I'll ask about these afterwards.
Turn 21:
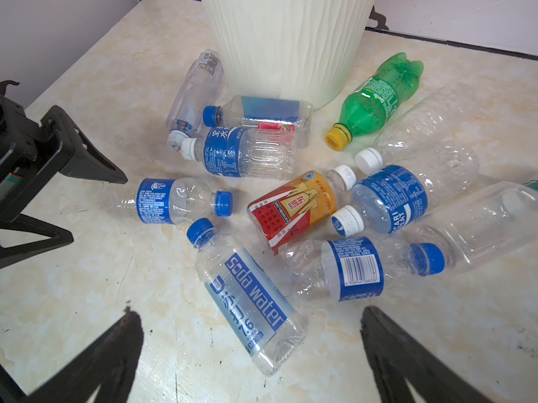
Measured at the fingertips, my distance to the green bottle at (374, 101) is 302 mm.
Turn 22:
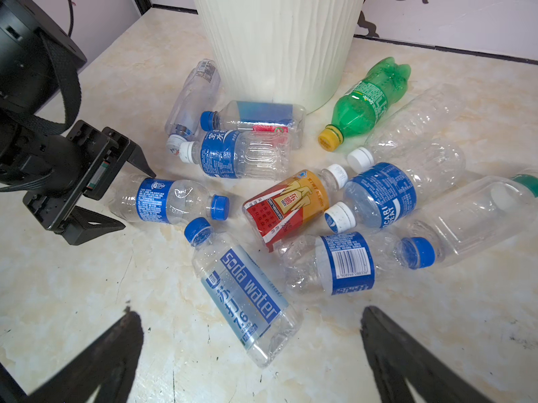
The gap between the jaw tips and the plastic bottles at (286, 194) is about 177 mm.
